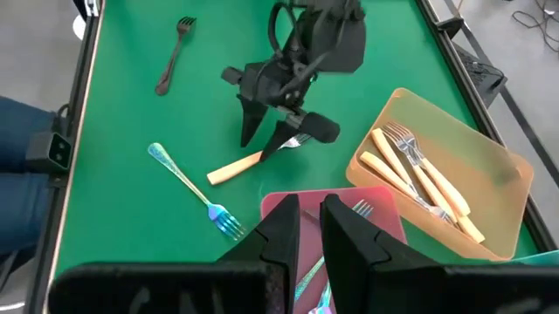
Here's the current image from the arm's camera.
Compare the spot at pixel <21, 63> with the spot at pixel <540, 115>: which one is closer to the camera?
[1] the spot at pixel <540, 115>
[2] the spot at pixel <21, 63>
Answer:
[2]
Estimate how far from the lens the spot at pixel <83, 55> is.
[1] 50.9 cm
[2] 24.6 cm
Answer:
[1]
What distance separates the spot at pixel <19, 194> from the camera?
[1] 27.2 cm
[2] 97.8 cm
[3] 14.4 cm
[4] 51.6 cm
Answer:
[4]
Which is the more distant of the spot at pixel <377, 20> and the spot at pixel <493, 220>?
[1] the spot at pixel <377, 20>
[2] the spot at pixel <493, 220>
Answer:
[1]
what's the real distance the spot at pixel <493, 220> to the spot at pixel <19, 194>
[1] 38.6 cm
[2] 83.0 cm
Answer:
[2]
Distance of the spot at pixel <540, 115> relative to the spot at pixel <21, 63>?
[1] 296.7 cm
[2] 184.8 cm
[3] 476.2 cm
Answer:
[1]
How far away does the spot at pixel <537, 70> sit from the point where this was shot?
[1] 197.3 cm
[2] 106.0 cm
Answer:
[1]
